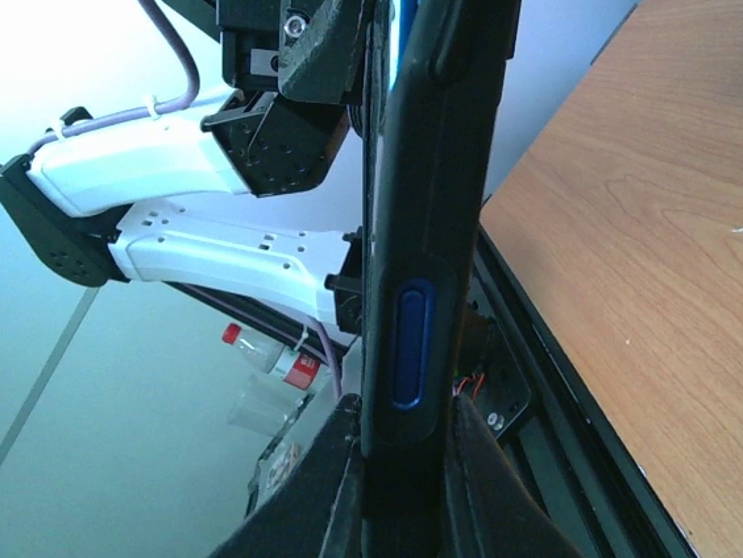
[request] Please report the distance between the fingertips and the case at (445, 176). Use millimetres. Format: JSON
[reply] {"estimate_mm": 55}
